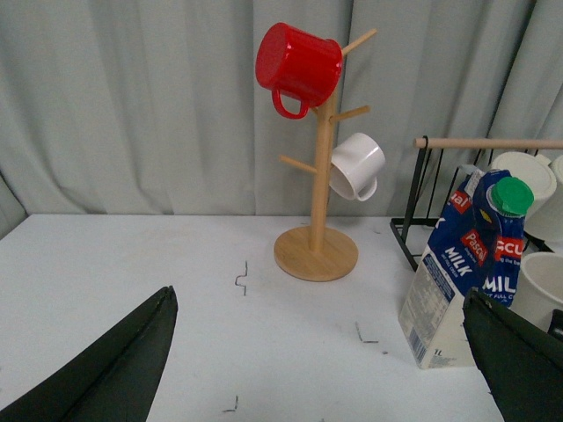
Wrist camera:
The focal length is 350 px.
<question>Robot, how far forward along the approach axis is the cup @ (358, 158) from your fingertips?
1. 13.8 inches 2. 8.6 inches</question>
<answer>1</answer>
<question>Horizontal alignment with the cup @ (358, 158) requires moving which way, left or right?
1. left 2. right</question>
<answer>2</answer>
<question>What's the lateral misalignment of the wooden mug tree relative to the jaws?
1. right: 1.5 inches 2. left: 1.5 inches</question>
<answer>1</answer>
<question>Which is closer to the gripper's jaws: the small white mug @ (538, 296), or the green cap?
1. the green cap 2. the small white mug</question>
<answer>1</answer>
